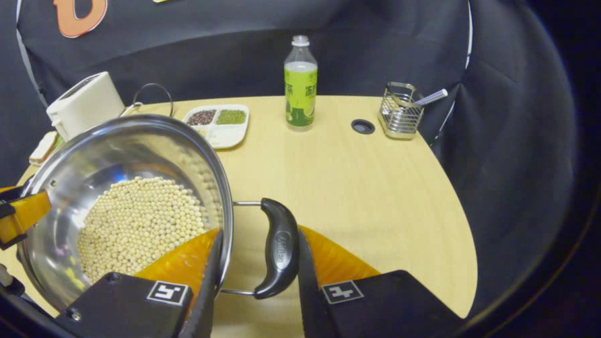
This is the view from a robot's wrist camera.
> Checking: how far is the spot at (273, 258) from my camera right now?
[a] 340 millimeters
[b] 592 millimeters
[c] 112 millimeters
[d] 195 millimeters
[c] 112 millimeters
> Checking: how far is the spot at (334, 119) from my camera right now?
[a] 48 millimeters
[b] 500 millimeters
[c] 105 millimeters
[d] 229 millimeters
[b] 500 millimeters
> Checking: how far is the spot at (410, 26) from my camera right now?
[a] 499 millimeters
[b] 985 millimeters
[a] 499 millimeters
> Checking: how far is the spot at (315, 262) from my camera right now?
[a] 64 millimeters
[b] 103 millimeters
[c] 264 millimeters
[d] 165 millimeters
[b] 103 millimeters
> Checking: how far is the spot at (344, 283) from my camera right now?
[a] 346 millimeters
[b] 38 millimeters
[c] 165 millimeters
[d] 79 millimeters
[d] 79 millimeters
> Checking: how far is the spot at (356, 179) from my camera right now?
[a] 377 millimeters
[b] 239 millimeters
[a] 377 millimeters
